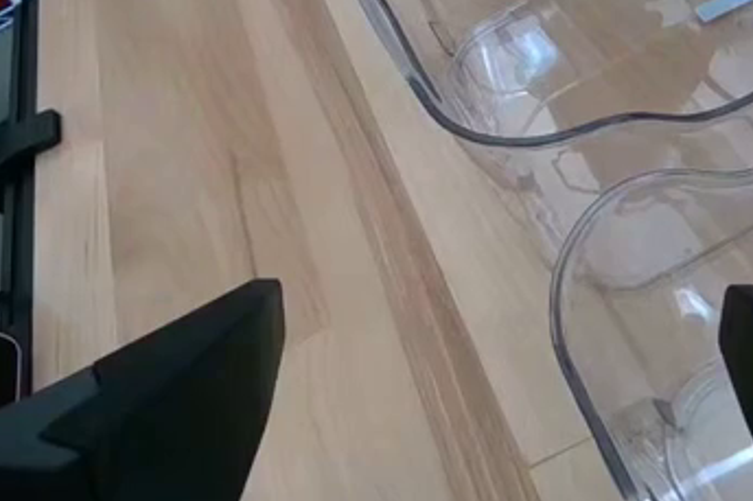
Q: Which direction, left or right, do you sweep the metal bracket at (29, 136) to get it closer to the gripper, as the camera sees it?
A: right
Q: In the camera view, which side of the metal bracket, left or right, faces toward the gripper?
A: right
